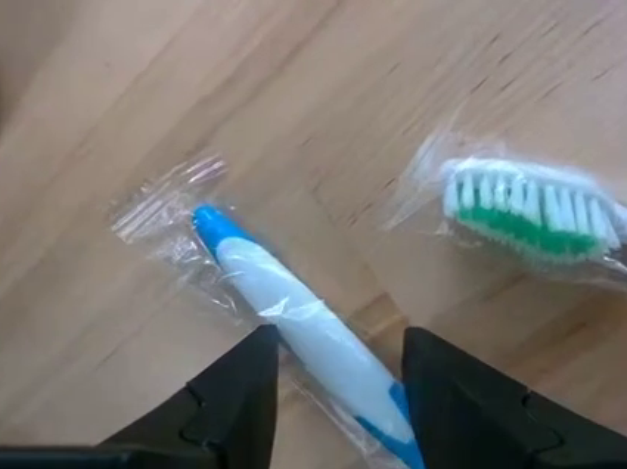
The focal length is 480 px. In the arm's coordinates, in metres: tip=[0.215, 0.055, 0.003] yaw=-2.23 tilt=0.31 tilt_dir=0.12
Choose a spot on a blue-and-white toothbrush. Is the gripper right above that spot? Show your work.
Blue-and-white toothbrush: at (291, 319)
Where the gripper would land: (338, 353)
Error right in the picture ≈ -0.010 m
Error up in the picture ≈ 0.008 m
Picture right, in the arm's axes = (cos(yaw), sin(yaw)) = (cos(-2.23), sin(-2.23)) = (-0.612, -0.790)
Picture up, in the arm's axes = (-sin(yaw), cos(yaw)) = (0.790, -0.612)
Move = error right × picture right + error up × picture up = -0.010 × (-0.612, -0.790) + 0.008 × (0.790, -0.612) = (0.012, 0.003) m
New position = tip + move = (0.215, 0.055) + (0.012, 0.003) = (0.227, 0.058) m
Length of the move = √(0.012² + 0.003²) = 0.012 m
Lined up (within 0.02 m)? 0.012 < 0.02, so yes
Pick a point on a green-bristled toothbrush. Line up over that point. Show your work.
Green-bristled toothbrush: at (543, 219)
Where the gripper would land: (338, 353)
Error right in the picture ≈ 0.040 m
Error up in the picture ≈ 0.031 m
Picture right, in the arm's axes = (cos(yaw), sin(yaw)) = (cos(-2.23), sin(-2.23)) = (-0.612, -0.790)
Picture up, in the arm's axes = (-sin(yaw), cos(yaw)) = (0.790, -0.612)
Move = error right × picture right + error up × picture up = 0.040 × (-0.612, -0.790) + 0.031 × (0.790, -0.612) = (0.000, -0.051) m
New position = tip + move = (0.215, 0.055) + (0.000, -0.051) = (0.215, 0.004) m
Length of the move = √(0.000² + (-0.051)²) = 0.051 m
Lined up to begin with (within 0.02 m)? 0.051 ≥ 0.02, so no
